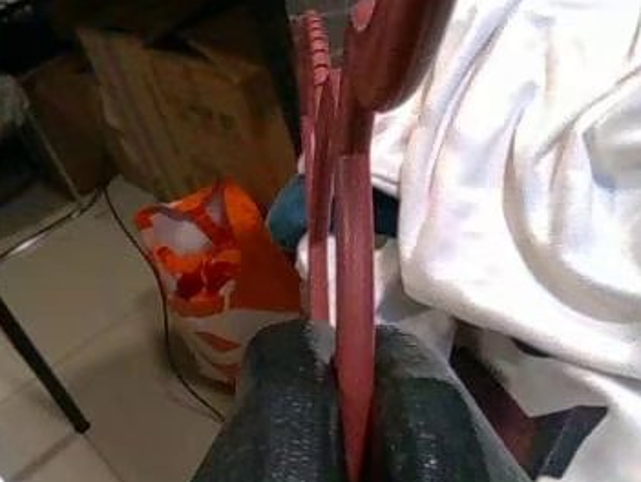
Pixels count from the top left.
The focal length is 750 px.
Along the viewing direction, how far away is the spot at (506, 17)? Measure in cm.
roughly 27.2cm
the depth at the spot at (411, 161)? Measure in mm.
roughly 258mm
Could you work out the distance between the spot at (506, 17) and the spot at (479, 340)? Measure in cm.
roughly 11.5cm
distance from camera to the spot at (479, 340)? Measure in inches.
roughly 10.1in
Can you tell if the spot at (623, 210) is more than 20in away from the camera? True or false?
false
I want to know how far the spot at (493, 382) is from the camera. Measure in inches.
roughly 9.8in
